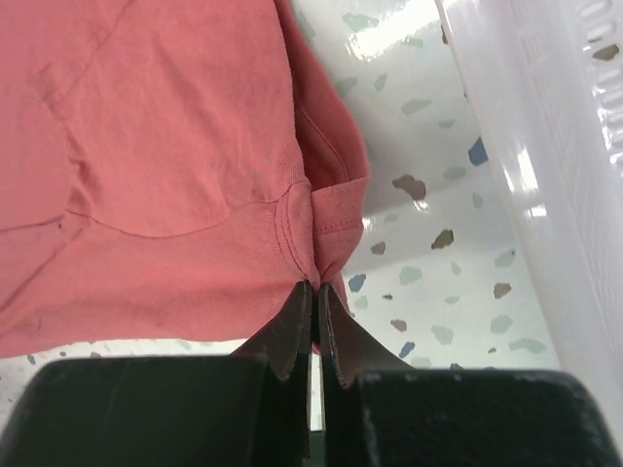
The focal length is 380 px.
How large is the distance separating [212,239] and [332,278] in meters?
0.10

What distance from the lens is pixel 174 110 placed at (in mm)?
230

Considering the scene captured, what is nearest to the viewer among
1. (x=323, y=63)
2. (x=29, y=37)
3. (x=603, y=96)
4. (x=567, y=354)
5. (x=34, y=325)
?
(x=603, y=96)

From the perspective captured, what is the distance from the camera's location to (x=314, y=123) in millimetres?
203

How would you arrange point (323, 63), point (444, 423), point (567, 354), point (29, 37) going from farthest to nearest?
point (29, 37) → point (567, 354) → point (323, 63) → point (444, 423)

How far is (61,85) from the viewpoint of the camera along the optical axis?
26.0cm

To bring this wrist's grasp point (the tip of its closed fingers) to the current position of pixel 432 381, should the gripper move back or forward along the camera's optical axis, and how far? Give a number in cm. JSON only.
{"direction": "back", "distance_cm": 11.7}

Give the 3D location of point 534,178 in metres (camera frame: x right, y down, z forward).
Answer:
(0.109, -0.031, 0.192)

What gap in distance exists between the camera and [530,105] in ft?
0.59

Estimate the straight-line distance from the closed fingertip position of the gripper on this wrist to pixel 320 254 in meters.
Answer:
0.02

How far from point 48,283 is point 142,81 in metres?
0.21

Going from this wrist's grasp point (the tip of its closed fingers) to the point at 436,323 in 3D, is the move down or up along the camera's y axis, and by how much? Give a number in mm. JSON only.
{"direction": "down", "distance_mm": 35}

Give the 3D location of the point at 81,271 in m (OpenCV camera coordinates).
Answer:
(-0.195, 0.027, 0.311)

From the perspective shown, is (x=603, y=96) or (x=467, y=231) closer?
(x=603, y=96)

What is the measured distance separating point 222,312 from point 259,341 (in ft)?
0.57

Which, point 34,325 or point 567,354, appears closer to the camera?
point 567,354

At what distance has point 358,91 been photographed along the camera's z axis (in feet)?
0.66

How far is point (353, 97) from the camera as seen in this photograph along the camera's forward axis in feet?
0.67

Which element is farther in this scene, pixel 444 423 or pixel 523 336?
pixel 523 336

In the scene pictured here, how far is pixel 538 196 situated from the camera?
7.65 inches

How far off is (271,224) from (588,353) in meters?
0.20

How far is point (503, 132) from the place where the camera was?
18.8cm

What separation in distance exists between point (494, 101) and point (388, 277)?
115mm

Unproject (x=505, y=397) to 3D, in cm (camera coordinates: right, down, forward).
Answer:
(1.5, 1.3, 3.1)

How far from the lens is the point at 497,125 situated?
18.8 cm

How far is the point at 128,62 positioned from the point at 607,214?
0.927 ft

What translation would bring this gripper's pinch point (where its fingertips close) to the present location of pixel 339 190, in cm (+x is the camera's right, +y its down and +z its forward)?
(1.0, -3.9, 1.8)
